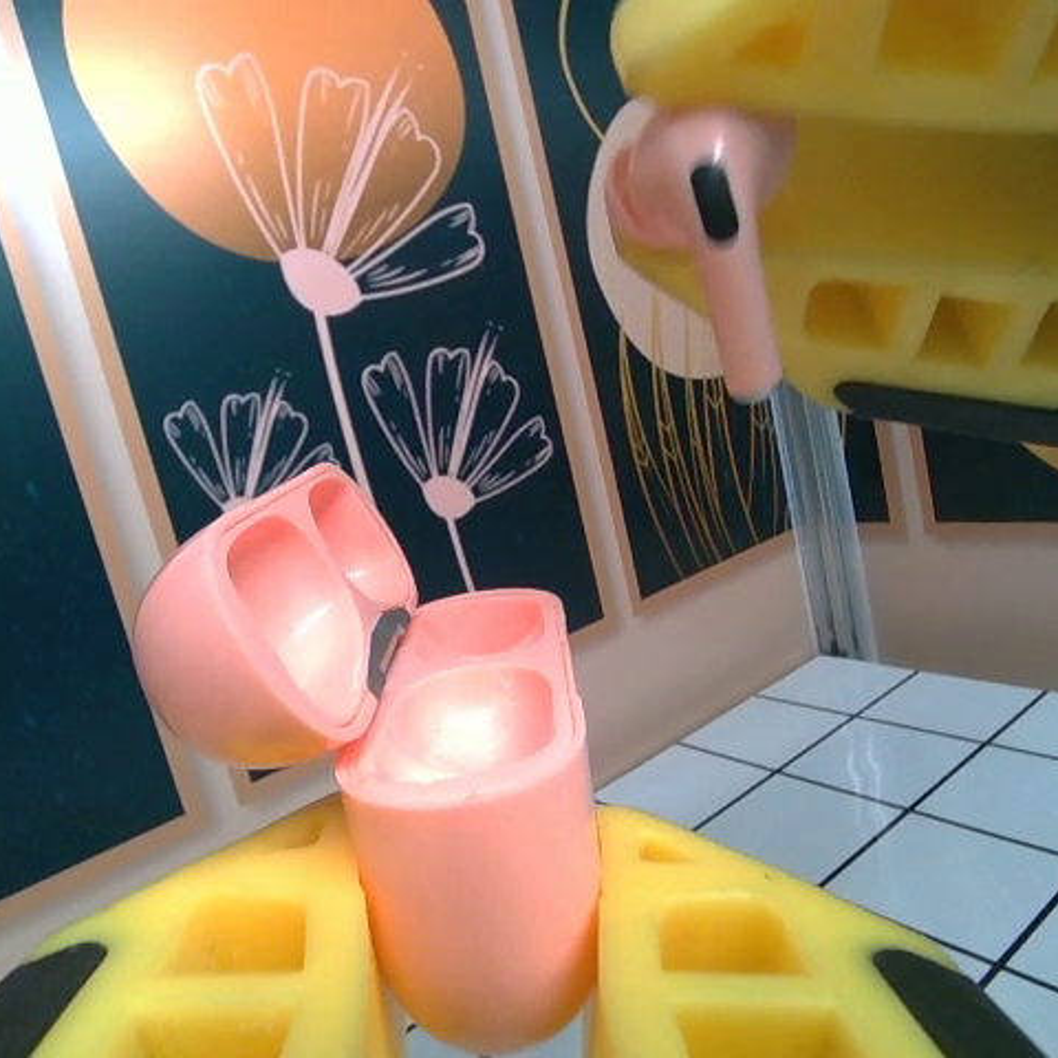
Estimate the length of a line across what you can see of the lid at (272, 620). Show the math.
Real span ~ 2.2 cm
Opposite edges: (221, 517), (335, 745)
Span in the image = sqrt((335 - 221)**2 + (745 - 517)**2) = 255 px
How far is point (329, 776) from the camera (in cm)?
58.1
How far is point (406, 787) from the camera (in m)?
0.066
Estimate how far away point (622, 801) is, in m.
0.642
